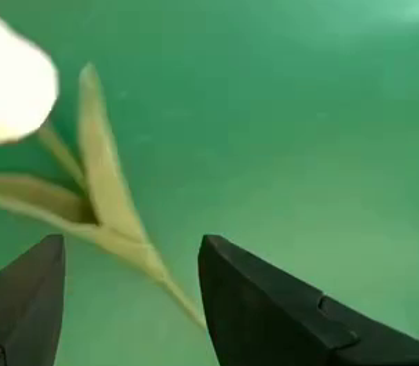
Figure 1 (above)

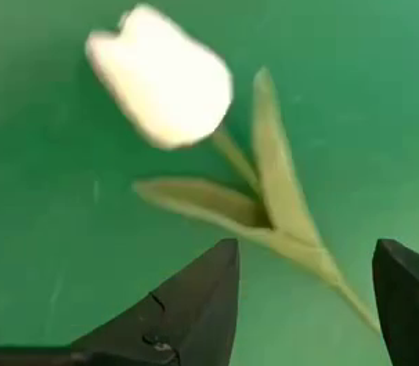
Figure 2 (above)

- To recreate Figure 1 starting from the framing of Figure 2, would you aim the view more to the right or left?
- right
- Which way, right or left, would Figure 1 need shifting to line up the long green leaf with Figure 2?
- right
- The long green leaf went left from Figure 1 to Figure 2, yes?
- no
